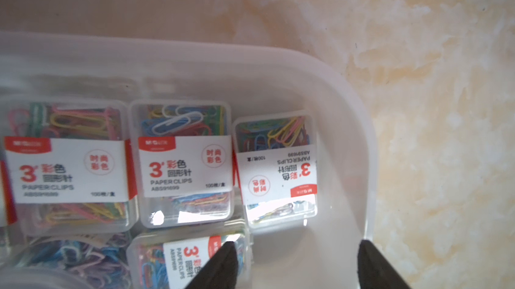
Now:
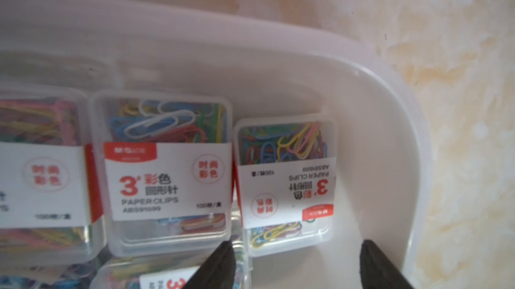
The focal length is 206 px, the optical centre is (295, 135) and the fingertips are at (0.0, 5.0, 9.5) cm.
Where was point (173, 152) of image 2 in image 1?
[187, 143]
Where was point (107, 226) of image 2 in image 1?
[140, 203]
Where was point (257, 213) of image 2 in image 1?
[253, 192]
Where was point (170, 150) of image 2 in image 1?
[185, 142]
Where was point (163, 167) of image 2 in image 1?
[180, 155]
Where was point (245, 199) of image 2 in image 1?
[243, 179]
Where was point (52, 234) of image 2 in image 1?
[101, 210]
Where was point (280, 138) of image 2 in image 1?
[270, 131]
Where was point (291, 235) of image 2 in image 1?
[284, 213]
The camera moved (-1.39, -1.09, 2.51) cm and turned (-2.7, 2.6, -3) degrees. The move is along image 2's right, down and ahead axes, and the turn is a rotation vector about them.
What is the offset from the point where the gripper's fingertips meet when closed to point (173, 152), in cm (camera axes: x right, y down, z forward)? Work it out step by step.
Same point in image 1: (187, 143)
Lens distortion: small
Corrected for the turn = (187, 143) rotated by (2.7, -2.6, 3) degrees = (175, 127)
Shift in y = 127 - 152 = -25 px
Pixels from centre = 127 - 135 = -8 px
Depth = (focal length × move down - pixels from centre × move ahead) / shift = (206 × (-1.09) - (-8) × 2.51) / (-25) = (-224.54 - (-20.08)) / (-25) = -204.46 / (-25) = 8.2 cm
Right of the camera = (x - centre x) × depth / focal length = (173 - 295) × 8.2 / 206 = -4.9 cm
Down from the camera = (y - centre y) × depth / focal length = (152 - 135) × 8.2 / 206 = 0.7 cm
From the fingertips = (right, down, depth) - fingertips = (-4.9, 0.7, 8.2) - (0.0, 5.0, 9.5) = (-4.9, -4.3, -1.3) cm
Would closing now pinch that exact spot? no
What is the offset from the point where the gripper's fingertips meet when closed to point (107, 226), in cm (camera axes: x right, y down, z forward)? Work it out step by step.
Same point in image 1: (140, 203)
Lens distortion: small
Corrected for the turn = (140, 203) rotated by (2.7, -2.6, 3) degrees = (124, 186)
Shift in y = 186 - 226 = -40 px
Pixels from centre = 186 - 135 = 51 px
Depth = (focal length × move down - pixels from centre × move ahead) / shift = (206 × (-1.09) - 51 × 2.51) / (-40) = (-224.54 - 128.01) / (-40) = -352.55 / (-40) = 8.8 cm
Right of the camera ≈ -8.1 cm
Down from the camera ≈ 3.7 cm
From the fingertips = (right, down, depth) - fingertips = (-8.1, 3.7, 8.8) - (0.0, 5.0, 9.5) = (-8.1, -1.3, -0.7) cm
Would closing now pinch that exact spot? no
